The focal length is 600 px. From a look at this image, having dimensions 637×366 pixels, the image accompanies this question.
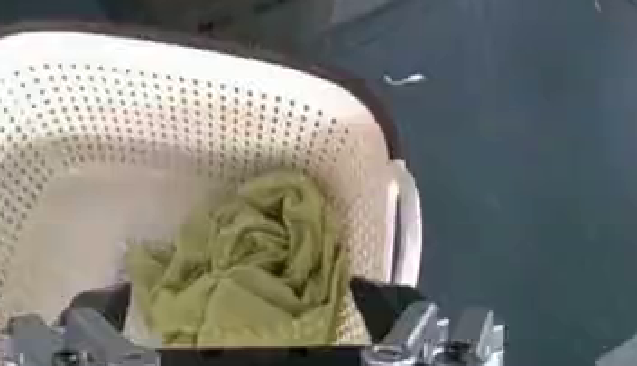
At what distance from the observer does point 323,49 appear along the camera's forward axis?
725mm

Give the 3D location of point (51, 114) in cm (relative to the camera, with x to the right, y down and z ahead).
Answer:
(-25.5, -6.5, 53.5)

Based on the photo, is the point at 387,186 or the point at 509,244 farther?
the point at 509,244

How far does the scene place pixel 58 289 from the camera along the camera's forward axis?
0.55 meters

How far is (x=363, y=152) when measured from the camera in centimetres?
49.6

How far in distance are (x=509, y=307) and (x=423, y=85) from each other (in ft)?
0.86

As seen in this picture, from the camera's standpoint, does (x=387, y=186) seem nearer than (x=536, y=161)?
Yes

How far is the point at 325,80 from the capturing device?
476 millimetres

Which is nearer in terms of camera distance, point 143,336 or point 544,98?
point 143,336

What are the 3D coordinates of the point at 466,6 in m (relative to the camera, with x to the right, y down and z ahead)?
(0.181, -0.222, 0.773)

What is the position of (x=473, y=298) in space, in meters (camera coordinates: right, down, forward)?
(0.147, 0.112, 0.616)

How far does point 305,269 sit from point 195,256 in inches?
4.11

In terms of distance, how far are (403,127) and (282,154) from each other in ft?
0.60

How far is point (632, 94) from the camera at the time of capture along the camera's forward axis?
2.429 feet

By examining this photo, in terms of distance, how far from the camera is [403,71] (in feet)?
2.37

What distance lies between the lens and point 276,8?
0.64m

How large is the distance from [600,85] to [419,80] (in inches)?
8.10

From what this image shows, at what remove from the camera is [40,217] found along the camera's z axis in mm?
574

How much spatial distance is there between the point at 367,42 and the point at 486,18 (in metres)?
0.15

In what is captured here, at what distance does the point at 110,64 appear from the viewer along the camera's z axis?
19.21 inches

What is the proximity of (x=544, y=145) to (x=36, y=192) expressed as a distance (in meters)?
0.55
